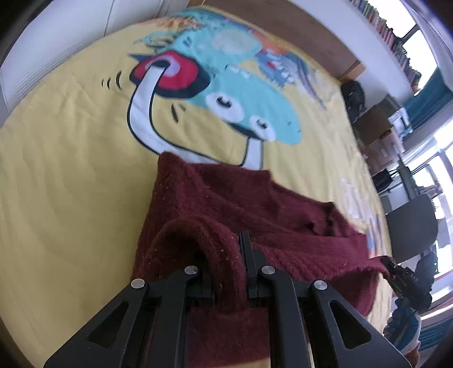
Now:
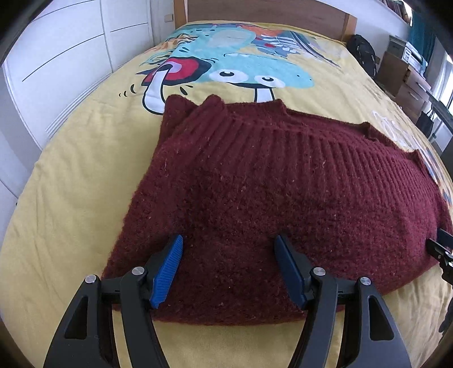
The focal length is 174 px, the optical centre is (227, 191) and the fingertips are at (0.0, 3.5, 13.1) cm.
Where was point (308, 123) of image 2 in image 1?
[284, 203]
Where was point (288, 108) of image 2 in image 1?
[273, 181]
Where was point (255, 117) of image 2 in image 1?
[243, 191]
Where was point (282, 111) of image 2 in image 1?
[267, 186]
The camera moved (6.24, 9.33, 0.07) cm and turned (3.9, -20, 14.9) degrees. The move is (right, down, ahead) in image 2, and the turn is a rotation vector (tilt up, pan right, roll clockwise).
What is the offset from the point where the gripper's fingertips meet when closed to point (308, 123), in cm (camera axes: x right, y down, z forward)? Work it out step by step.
Match in image 1: (284, 203)
Lens distortion: too large to triangulate
Depth by eye ~ 19.9 cm
Right of the camera ~ 10.7 cm
Down from the camera ~ -8.9 cm
From the fingertips = (right, down, depth) - fingertips = (10.7, -8.9, 19.9) - (0.0, 3.5, 13.1) = (10.7, -12.4, 6.8) cm
If I closed now, would that point be between the fingertips? no
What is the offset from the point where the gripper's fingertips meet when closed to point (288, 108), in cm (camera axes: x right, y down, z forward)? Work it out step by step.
Match in image 1: (273, 181)
Lens distortion: too large to triangulate
Depth by eye ~ 22.3 cm
Right of the camera ~ 9.1 cm
Down from the camera ~ -12.1 cm
From the fingertips = (right, down, depth) - fingertips = (9.1, -12.1, 22.3) - (0.0, 3.5, 13.1) = (9.1, -15.6, 9.2) cm
If I closed now, would that point be between the fingertips? no
